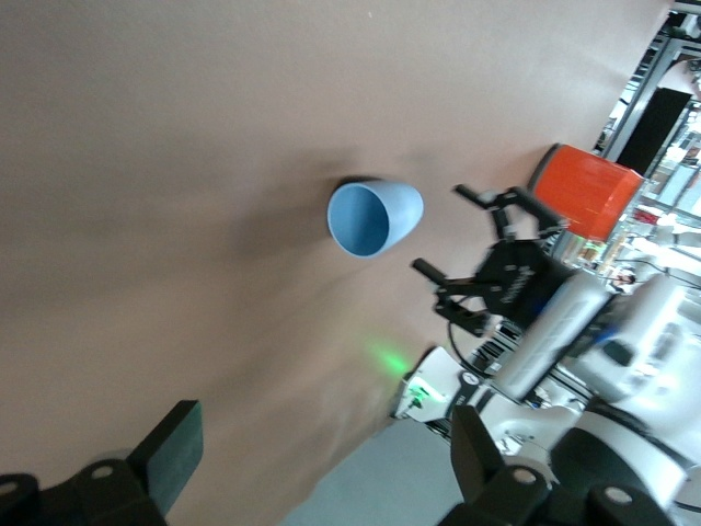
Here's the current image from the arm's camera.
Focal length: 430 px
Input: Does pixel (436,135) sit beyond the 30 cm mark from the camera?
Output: yep
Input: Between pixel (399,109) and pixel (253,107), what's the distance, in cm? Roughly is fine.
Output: 20
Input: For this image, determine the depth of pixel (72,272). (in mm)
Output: 282
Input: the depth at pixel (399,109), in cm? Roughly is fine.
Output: 47
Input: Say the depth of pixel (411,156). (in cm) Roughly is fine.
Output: 54
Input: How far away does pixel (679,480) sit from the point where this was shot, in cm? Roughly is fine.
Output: 38
